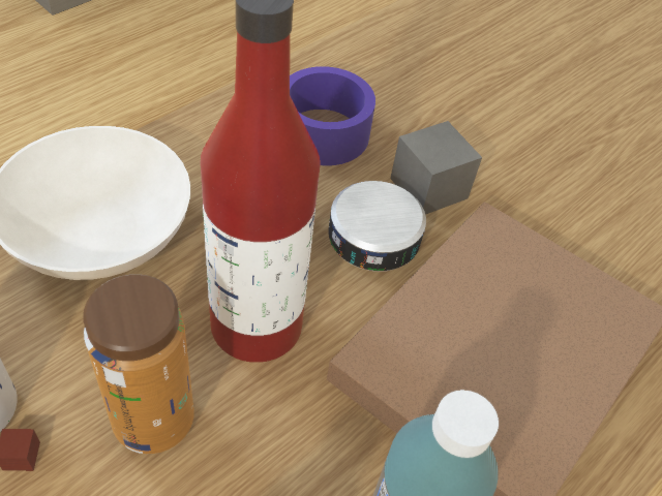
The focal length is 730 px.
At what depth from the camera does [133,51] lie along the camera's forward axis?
1.935 m

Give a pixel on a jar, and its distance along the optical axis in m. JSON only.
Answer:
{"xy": [141, 361], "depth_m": 0.431}

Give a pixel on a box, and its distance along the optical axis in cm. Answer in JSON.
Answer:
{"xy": [505, 346], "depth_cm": 58.0}

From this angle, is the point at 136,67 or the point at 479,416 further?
the point at 136,67

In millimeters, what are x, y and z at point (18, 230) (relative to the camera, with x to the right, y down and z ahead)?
(-269, -15, 621)

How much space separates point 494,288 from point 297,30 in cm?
159.6

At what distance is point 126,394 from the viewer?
0.452 m

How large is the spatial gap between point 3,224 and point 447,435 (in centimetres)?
43.2

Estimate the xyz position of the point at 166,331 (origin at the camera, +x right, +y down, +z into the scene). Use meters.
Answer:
(-0.097, 0.049, 0.427)

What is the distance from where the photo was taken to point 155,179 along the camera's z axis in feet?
2.205

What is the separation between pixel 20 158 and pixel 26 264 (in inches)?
4.76

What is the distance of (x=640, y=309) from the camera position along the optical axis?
0.616 metres

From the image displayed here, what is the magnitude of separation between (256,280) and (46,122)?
1.422 m

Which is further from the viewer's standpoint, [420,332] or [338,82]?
[338,82]

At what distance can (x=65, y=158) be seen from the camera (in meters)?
0.669

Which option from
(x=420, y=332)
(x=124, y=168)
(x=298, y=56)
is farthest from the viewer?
(x=298, y=56)

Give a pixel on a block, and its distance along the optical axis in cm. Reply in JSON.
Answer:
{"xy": [435, 166], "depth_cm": 66.5}

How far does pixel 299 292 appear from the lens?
1.770 ft

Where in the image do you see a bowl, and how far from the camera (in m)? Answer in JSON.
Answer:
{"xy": [88, 202], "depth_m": 0.669}

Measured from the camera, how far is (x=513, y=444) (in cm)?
52.7

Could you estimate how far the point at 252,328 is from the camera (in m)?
0.544
